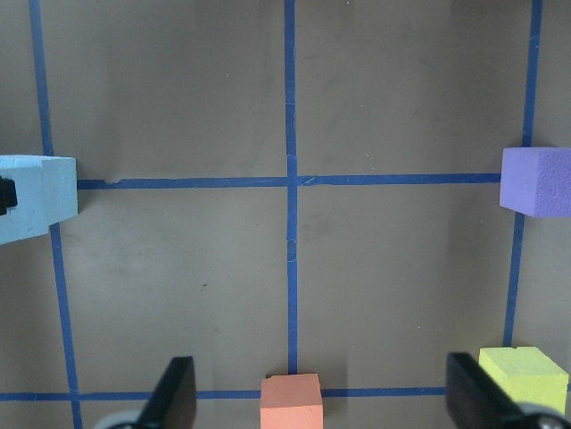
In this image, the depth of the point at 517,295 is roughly 44.5 cm.
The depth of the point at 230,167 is 41.8 cm.
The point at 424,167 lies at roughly 42.0 cm from the camera.
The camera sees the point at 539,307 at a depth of 44.8 cm.
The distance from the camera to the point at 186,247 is 43.3 cm.
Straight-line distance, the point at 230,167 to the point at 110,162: 12.1 cm.
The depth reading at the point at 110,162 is 41.7 cm.
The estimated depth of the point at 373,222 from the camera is 43.0 cm.
